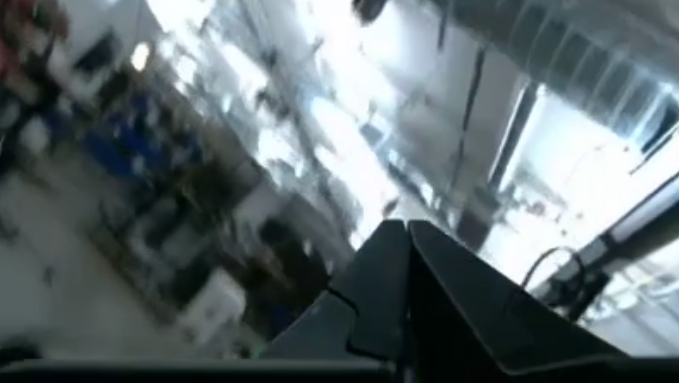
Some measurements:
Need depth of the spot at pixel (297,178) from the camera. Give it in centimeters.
562.8 centimeters
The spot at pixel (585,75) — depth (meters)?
2.384 meters
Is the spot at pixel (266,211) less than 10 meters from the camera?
yes
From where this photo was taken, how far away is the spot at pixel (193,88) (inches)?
221.3 inches
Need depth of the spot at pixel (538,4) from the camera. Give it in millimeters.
2297 millimeters
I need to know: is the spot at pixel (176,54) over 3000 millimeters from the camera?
yes
